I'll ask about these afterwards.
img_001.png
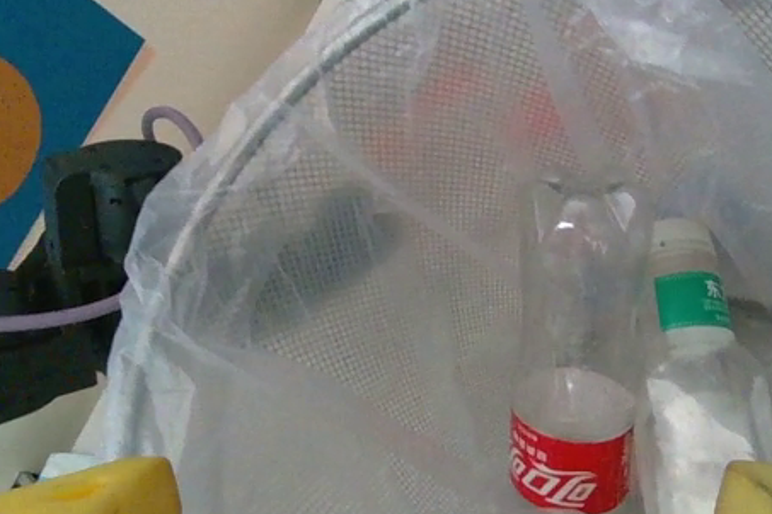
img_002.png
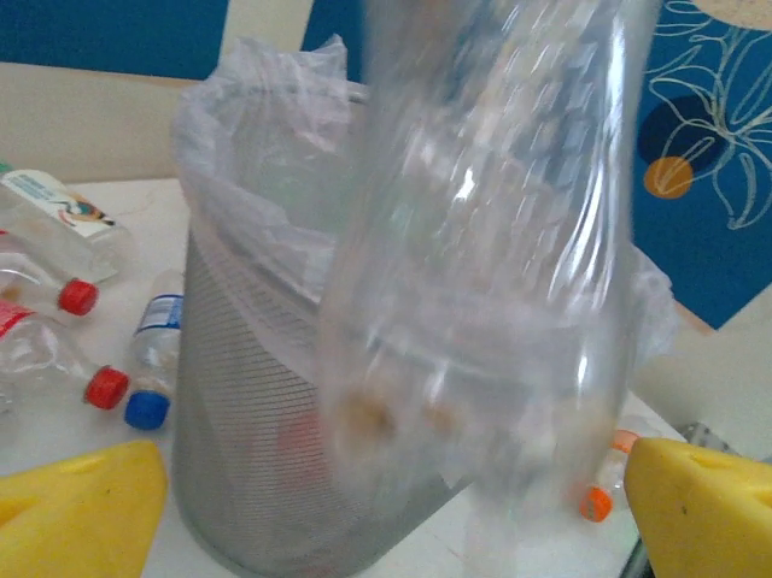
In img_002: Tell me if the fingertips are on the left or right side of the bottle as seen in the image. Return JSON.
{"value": "right"}
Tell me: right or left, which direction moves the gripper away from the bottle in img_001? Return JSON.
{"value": "left"}
